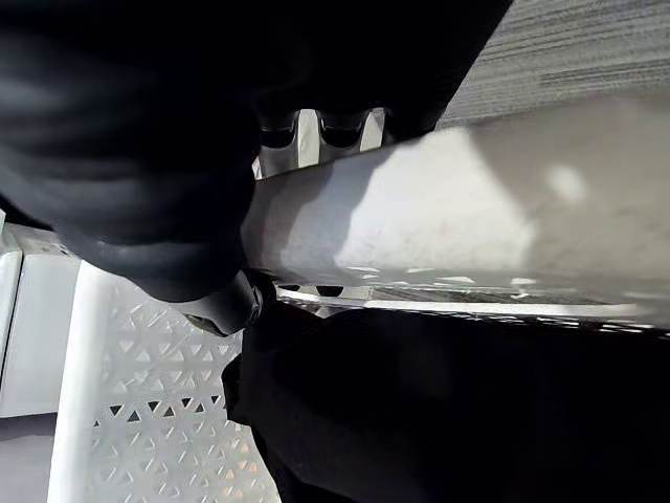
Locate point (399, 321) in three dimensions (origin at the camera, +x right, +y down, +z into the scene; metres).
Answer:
(0.028, 0.022, 0.121)

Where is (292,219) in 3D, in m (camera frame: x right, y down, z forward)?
(-0.008, -0.010, 0.071)

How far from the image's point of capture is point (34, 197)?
0.124ft

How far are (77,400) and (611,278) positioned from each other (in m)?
0.170

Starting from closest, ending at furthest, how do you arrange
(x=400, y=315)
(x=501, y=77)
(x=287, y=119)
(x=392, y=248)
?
(x=392, y=248)
(x=287, y=119)
(x=400, y=315)
(x=501, y=77)

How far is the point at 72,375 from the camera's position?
0.124 metres

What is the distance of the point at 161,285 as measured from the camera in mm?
51

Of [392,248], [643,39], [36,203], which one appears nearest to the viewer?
[36,203]

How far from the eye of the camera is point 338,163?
0.066m

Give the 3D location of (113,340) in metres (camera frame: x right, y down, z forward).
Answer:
(-0.090, 0.032, 0.133)

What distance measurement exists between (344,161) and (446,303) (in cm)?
5.7

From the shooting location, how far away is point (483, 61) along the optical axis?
637 mm

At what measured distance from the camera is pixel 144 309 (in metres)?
0.142

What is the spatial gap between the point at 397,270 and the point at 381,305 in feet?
0.192

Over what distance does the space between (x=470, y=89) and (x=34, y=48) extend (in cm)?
77.6

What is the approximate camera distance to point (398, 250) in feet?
0.198

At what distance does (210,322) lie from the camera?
0.073 metres

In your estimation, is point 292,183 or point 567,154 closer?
point 567,154

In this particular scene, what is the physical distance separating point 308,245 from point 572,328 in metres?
0.102

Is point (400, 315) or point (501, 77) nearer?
point (400, 315)

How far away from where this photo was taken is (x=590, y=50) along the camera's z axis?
0.512m

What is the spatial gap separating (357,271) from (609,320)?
54 mm

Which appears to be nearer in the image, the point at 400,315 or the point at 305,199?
the point at 305,199
